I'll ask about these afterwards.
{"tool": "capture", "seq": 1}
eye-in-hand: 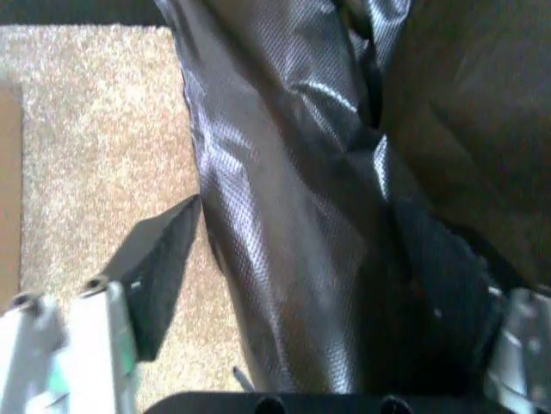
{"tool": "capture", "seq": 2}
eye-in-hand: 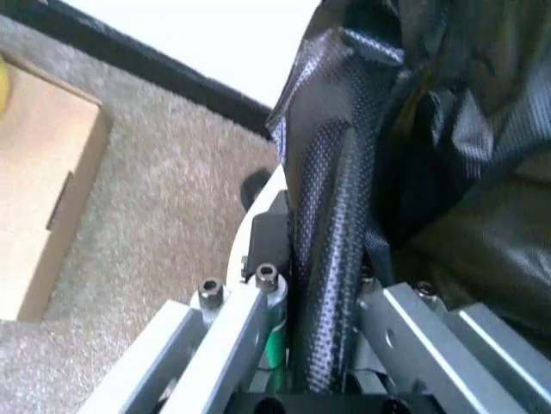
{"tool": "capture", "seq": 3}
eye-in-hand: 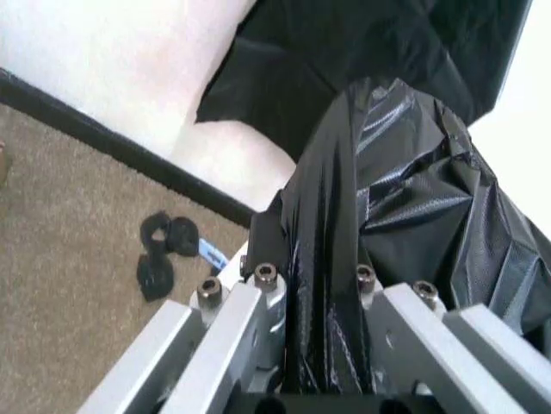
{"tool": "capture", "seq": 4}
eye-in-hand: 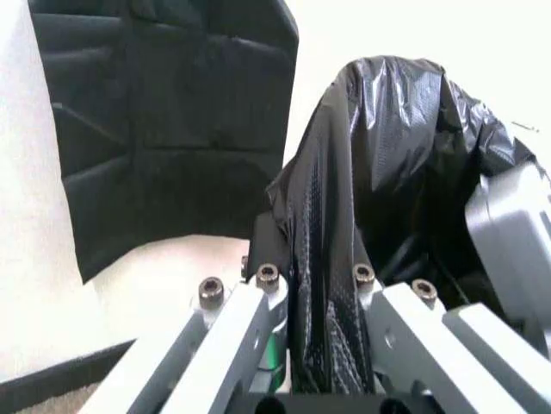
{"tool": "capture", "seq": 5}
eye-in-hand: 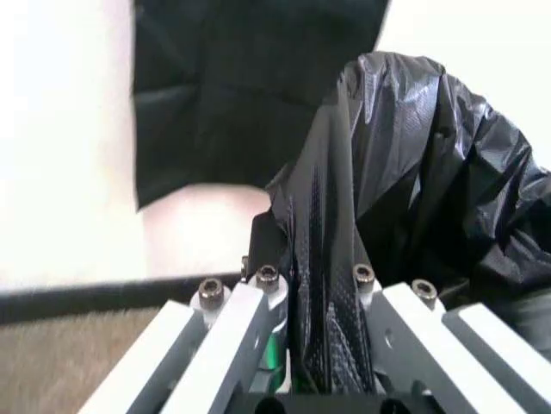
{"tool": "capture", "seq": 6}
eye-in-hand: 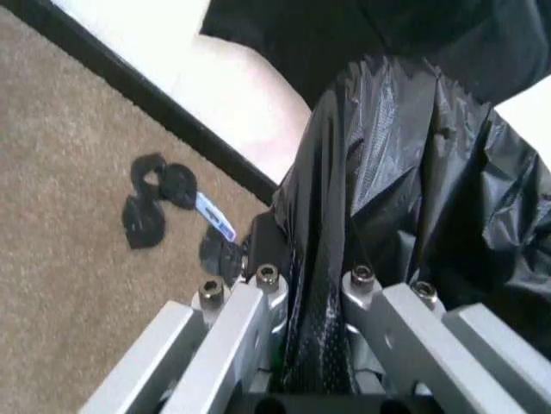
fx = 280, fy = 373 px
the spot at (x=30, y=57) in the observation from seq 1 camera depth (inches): 13
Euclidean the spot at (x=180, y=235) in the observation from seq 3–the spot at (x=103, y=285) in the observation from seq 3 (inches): 6
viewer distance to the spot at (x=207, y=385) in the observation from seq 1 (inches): 12
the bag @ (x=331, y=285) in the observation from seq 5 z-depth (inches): 4
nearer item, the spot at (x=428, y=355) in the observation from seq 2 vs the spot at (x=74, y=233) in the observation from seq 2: spot at (x=428, y=355) in the observation from seq 2
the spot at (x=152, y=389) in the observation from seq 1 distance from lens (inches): 12
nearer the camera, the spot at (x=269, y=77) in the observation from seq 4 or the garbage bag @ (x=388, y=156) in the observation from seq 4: garbage bag @ (x=388, y=156) in the observation from seq 4
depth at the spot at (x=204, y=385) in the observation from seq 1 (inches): 12
